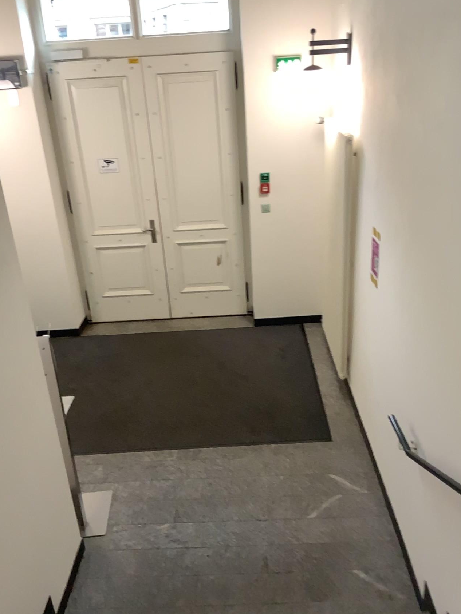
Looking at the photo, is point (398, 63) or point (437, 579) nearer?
point (437, 579)

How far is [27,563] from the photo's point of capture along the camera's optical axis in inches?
110

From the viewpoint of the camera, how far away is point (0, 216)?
2.64 metres

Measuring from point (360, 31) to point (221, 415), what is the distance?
116 inches

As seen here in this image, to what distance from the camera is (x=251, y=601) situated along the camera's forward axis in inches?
122

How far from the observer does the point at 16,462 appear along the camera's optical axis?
106 inches

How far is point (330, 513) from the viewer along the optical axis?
3.69 m

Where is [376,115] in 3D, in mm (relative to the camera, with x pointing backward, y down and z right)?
(-3304, -1094, 837)

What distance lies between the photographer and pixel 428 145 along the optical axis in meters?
2.45

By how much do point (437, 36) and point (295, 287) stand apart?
2863mm

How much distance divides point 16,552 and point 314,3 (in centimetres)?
398

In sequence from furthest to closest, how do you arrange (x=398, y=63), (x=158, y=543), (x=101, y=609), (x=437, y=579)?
(x=158, y=543)
(x=101, y=609)
(x=398, y=63)
(x=437, y=579)

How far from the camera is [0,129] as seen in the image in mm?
2861

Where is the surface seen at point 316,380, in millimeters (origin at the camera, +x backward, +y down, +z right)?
(-4964, 627, 738)

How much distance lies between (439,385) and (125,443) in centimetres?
267

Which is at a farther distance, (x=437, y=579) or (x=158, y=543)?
(x=158, y=543)

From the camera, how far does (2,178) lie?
436 cm

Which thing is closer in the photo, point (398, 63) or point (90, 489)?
point (398, 63)

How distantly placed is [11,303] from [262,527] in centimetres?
207

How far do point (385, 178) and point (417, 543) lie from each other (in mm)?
1920

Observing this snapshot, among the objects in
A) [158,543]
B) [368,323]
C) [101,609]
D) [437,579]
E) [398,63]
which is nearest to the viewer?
[437,579]

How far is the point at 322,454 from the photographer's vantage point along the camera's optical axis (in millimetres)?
4214

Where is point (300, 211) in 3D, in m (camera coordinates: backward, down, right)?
(-4.67, -0.77, 0.56)
